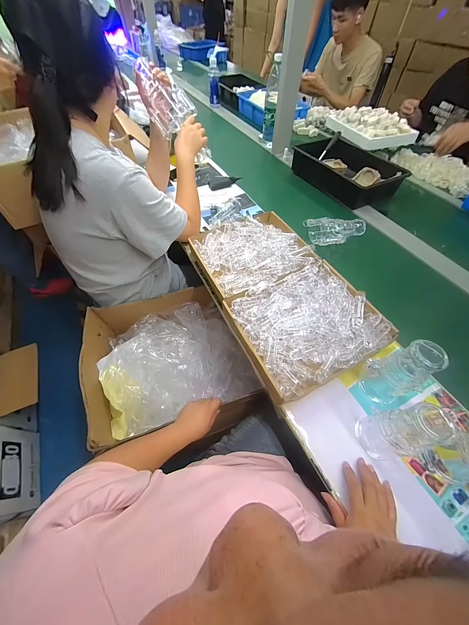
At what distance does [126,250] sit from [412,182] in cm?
129.4

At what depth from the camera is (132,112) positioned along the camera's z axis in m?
1.359

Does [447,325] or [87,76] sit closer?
[87,76]

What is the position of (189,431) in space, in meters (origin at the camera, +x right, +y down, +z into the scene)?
(-0.100, 0.263, 0.527)

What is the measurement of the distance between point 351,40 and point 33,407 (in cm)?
273.9

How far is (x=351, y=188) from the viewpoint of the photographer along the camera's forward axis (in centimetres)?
88.3

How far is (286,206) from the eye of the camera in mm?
1091

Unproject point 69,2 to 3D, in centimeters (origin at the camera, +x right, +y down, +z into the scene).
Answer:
(-30.0, -56.6, 43.4)

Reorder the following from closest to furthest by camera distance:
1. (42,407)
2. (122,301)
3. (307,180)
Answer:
(122,301) < (307,180) < (42,407)

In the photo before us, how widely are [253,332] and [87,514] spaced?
1.292ft

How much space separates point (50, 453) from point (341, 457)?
1337 mm

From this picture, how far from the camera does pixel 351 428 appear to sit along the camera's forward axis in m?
0.479

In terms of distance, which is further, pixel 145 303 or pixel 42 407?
pixel 42 407

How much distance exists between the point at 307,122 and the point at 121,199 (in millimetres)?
1303

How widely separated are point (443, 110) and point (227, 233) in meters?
1.397

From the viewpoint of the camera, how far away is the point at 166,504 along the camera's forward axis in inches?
9.78

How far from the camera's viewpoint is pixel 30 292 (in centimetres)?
149.8

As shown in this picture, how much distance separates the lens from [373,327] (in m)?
0.542

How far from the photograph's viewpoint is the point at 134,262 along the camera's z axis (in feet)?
2.435

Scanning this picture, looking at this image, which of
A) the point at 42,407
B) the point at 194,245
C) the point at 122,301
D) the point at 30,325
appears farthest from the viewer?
the point at 30,325

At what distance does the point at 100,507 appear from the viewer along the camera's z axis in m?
0.213

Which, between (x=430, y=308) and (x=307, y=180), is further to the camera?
(x=307, y=180)

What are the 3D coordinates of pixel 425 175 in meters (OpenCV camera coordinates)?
(0.834, -0.600, 1.039)
